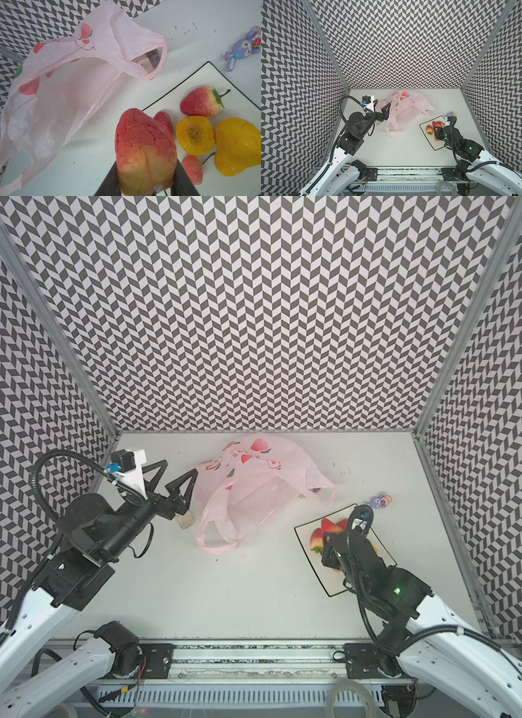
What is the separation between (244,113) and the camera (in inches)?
6.98

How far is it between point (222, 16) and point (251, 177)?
333 mm

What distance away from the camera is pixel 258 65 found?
0.632ft

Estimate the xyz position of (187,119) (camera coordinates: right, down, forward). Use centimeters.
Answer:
(10.2, 3.5, 18.6)

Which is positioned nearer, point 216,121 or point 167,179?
point 167,179

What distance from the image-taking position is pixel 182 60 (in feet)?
0.907

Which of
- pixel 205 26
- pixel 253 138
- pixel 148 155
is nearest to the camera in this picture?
pixel 148 155

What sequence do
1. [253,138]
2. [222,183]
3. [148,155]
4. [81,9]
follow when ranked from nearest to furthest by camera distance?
1. [148,155]
2. [253,138]
3. [222,183]
4. [81,9]

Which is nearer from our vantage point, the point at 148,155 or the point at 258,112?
the point at 148,155

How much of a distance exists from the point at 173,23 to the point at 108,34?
25.2 cm

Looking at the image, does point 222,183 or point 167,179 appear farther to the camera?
point 222,183

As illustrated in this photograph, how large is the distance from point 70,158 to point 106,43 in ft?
1.095

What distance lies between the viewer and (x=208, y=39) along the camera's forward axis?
26.2 centimetres

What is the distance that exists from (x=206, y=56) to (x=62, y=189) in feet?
1.675

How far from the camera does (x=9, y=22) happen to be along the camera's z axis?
0.503m

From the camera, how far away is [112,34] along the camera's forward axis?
0.639 feet

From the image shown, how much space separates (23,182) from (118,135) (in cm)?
25.4

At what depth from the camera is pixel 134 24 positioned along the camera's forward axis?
0.191 meters

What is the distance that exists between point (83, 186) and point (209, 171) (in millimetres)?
302

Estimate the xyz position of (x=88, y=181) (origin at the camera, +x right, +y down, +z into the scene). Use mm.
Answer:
(-108, 203, 290)

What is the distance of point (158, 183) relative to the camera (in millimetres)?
68

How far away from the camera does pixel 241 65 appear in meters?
0.208

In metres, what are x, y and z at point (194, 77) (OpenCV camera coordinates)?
(0.149, -0.044, 0.242)
